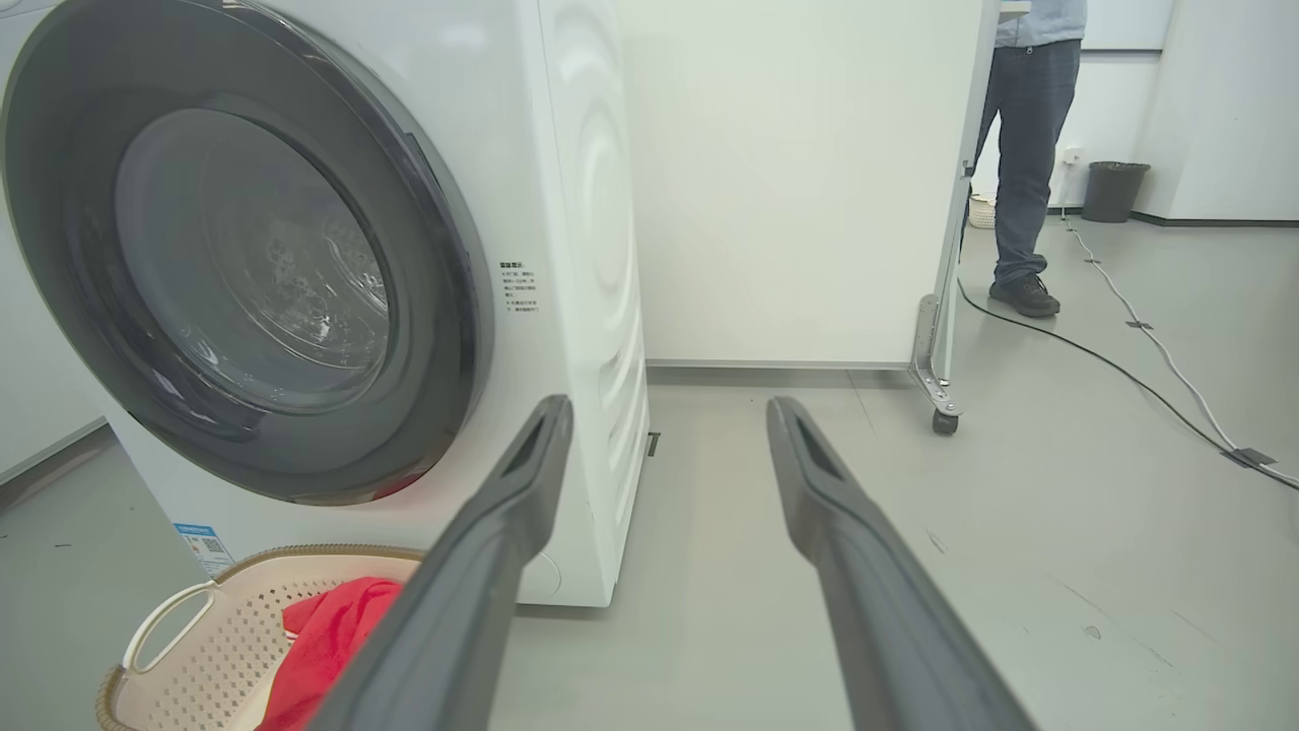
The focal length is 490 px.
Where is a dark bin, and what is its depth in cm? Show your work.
Position in the image: (1116, 176)
Endpoints: (1087, 187), (1136, 195)
Span in the image = √((1136 − 1087)² + (195 − 187)²) = 50 px
Actual span ≈ 21.3 cm
Depth = focal length × actual span / span in the image = 490 × 21.3 / 50 = 208.7 cm
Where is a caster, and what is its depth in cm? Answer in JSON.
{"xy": [945, 422], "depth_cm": 89.4}
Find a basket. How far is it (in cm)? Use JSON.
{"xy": [200, 688], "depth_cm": 49.3}
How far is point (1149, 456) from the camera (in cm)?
80.8
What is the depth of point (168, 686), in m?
0.461
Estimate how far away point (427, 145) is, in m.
0.357
